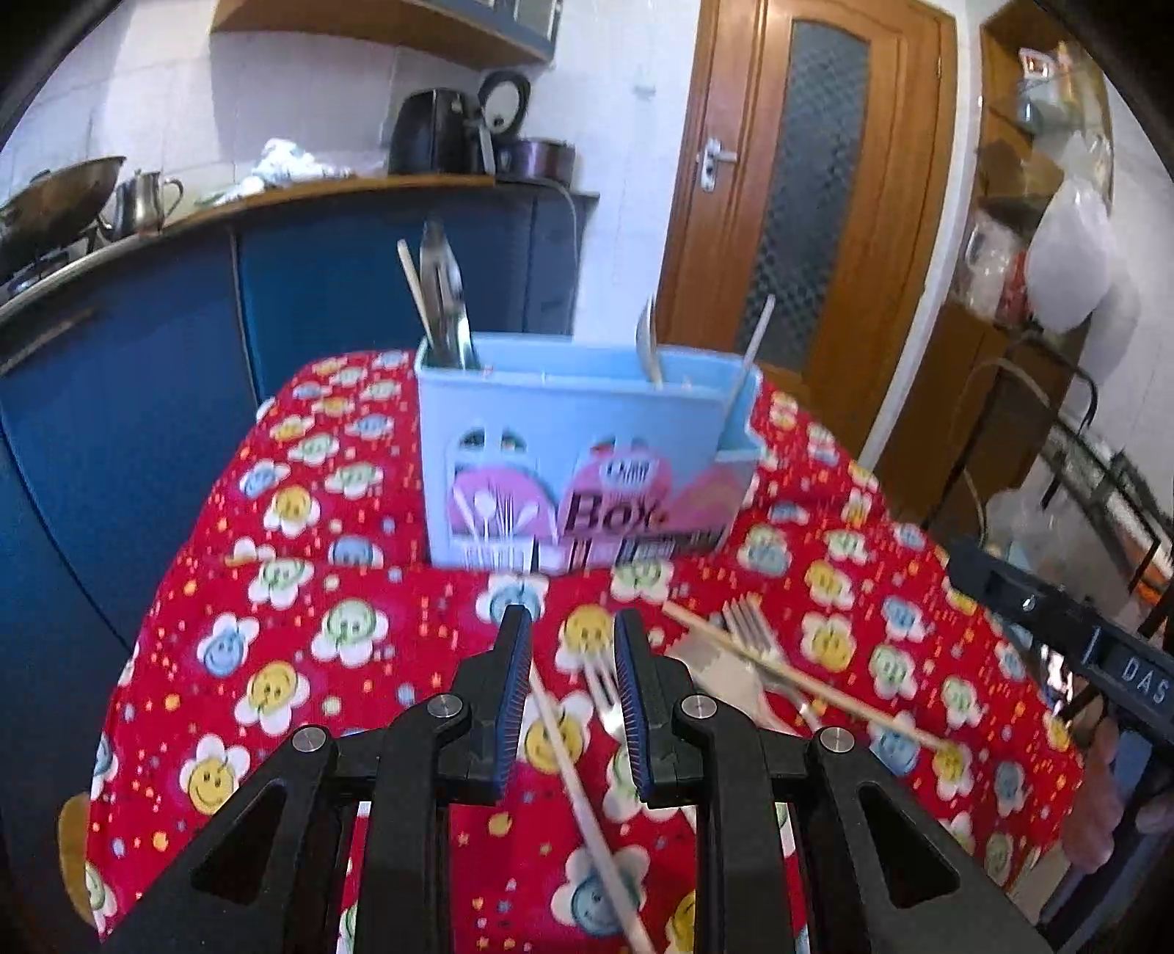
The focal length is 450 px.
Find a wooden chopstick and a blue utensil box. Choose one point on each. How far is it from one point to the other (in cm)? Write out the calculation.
Wooden chopstick: pixel (715, 634), depth ≈ 21.9 cm
Blue utensil box: pixel (556, 459), depth ≈ 21.0 cm
Offset across the image ≈ 12.0 cm
Depth offset = 21.9 - 21.0 = 0.9 cm
Total distance = √(offset across the image² + depth offset²) = √(12.0² + 0.9²) = 12.0 cm
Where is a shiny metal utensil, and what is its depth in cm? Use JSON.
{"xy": [646, 329], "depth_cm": 22.8}
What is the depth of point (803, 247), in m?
1.133
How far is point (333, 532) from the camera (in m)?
0.260
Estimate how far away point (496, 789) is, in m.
0.065
